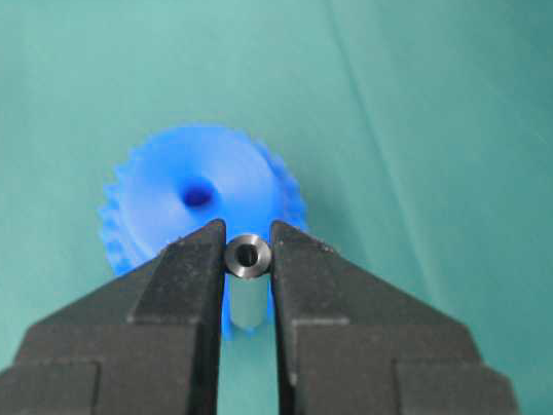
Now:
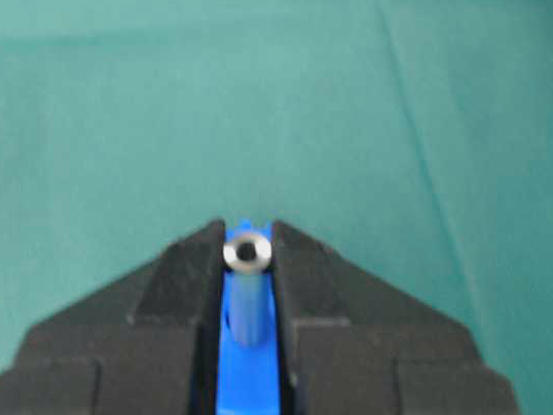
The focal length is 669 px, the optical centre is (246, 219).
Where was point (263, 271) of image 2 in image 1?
moved
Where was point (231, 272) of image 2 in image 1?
moved
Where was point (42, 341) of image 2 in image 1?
on the gripper
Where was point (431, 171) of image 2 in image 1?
[364, 100]
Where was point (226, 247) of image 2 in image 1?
moved
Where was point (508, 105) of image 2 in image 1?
[433, 45]
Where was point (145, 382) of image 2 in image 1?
on the gripper
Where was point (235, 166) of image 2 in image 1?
[191, 98]
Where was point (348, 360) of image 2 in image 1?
on the gripper
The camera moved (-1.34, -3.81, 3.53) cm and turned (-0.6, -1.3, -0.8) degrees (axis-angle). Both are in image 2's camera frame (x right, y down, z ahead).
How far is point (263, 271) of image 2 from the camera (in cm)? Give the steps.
Match in image 1: it moved, so can't triangulate
Estimated depth ≈ 14.3 cm
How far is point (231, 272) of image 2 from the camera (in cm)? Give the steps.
Match in image 1: it moved, so can't triangulate
Estimated depth ≈ 14.6 cm
